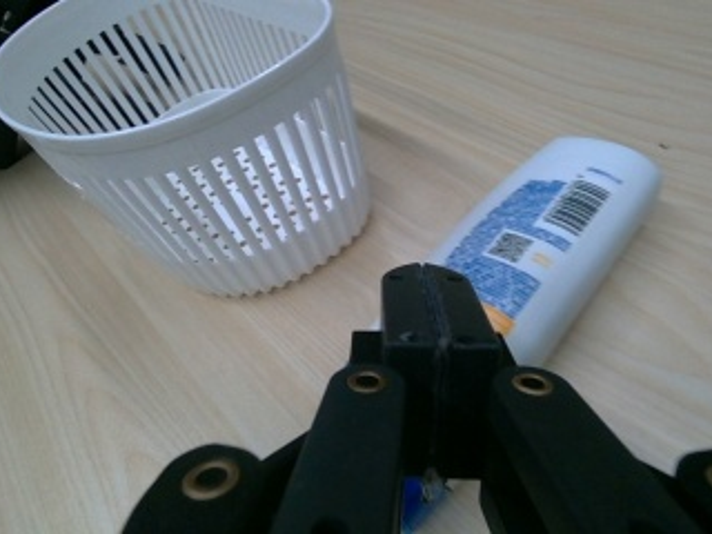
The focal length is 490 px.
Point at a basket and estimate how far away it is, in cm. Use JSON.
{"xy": [174, 99], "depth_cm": 28.5}
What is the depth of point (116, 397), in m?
0.212
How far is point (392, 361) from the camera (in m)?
0.076
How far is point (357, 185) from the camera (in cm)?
21.6
